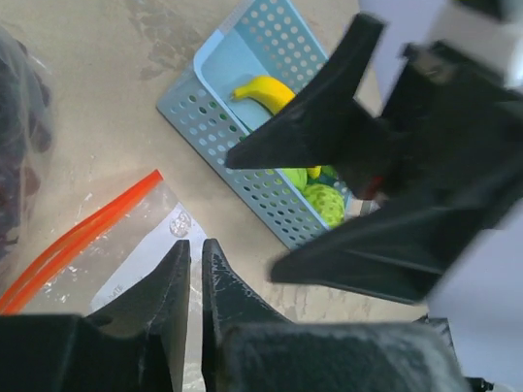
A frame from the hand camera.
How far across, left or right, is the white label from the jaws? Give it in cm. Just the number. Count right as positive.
-3.0

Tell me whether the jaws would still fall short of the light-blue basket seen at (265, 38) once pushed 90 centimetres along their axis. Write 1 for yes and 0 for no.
0

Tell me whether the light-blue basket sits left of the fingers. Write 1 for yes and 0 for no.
0

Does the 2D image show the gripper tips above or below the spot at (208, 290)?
above

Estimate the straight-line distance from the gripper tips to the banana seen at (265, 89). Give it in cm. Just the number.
35.9

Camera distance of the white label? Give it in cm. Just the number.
38.0

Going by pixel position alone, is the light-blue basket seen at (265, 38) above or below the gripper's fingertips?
above

